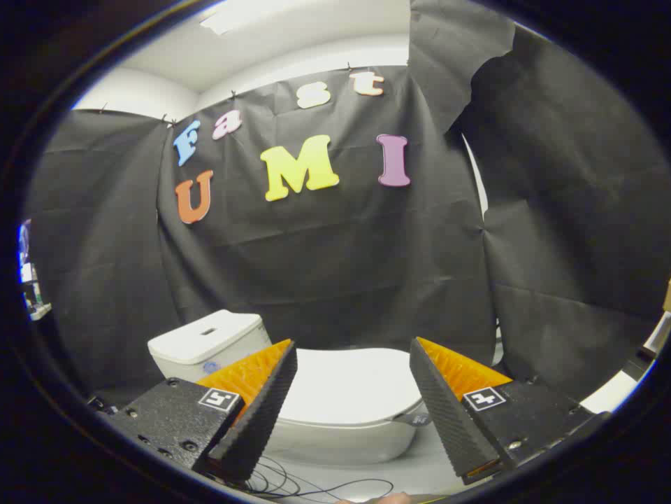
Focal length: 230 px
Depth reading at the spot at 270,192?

113.1 cm

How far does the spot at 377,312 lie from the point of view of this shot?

113.0 cm

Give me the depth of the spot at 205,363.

39.4 cm

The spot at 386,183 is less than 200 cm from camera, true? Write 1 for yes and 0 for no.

1

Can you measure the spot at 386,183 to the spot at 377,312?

74.9 cm

